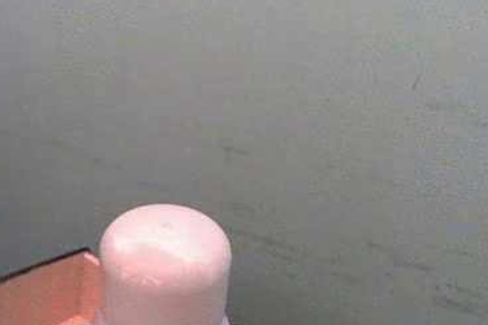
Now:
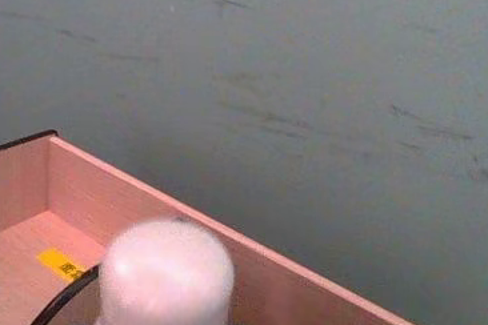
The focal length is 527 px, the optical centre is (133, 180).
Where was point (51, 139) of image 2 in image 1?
[85, 255]
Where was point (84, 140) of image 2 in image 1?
hidden
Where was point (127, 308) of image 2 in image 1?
moved
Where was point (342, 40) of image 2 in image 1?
[324, 185]
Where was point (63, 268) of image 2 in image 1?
out of view
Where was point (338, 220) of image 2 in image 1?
out of view
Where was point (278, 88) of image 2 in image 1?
[274, 219]
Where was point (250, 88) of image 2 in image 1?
[251, 217]
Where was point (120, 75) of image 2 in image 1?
[143, 198]
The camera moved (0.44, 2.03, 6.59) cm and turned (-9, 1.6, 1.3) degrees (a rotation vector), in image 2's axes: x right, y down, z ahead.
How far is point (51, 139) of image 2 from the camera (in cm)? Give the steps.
Same point in image 1: (85, 255)
Lens distortion: small
Without the rotation = (85, 255) rotated by (9, -1.6, -1.3) degrees = (71, 173)
Parallax in y = 173 - 139 = 34 px
Pixels from centre = 173 - 180 = -7 px
Depth = (focal length * move down - pixels from centre * move ahead) / parallax = (527 * 2.03 - (-7) * 6.59) / 34 = (1069.81 - (-46.13)) / 34 = 1115.94 / 34 = 32.8 cm
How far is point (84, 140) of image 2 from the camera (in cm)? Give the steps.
Same point in image 1: hidden, so can't triangulate
Estimated depth ~ 41.1 cm
